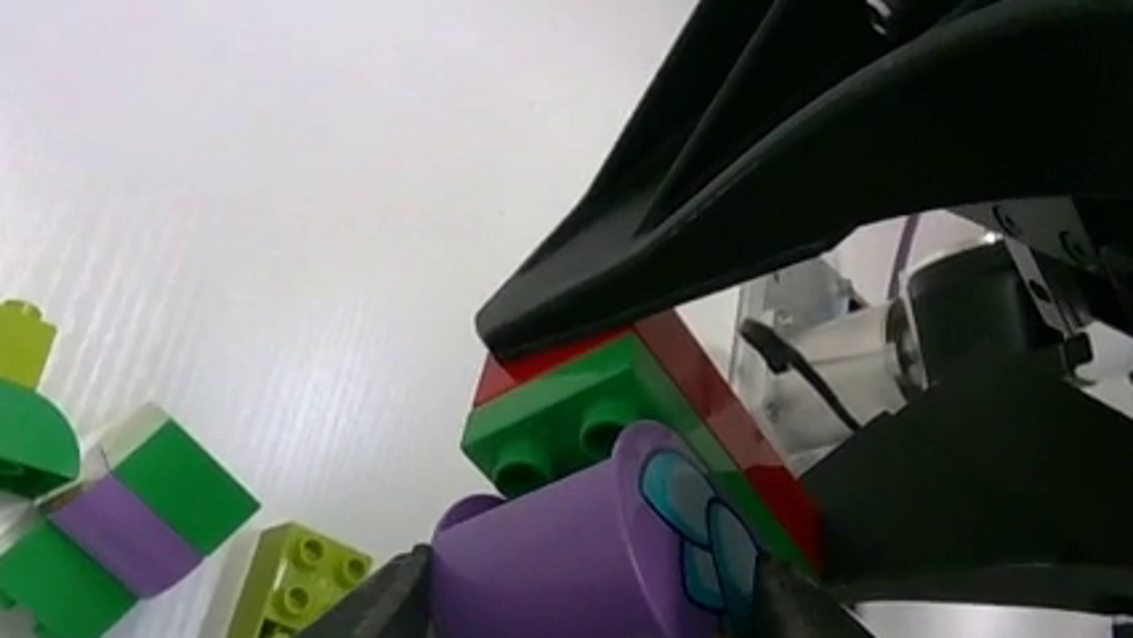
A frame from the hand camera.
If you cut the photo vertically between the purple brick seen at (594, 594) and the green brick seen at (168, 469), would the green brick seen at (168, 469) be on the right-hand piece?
No.

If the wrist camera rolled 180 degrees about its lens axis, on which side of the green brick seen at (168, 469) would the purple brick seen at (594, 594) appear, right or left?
Left.

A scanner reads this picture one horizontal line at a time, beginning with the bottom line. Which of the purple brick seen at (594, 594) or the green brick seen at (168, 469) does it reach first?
The purple brick.

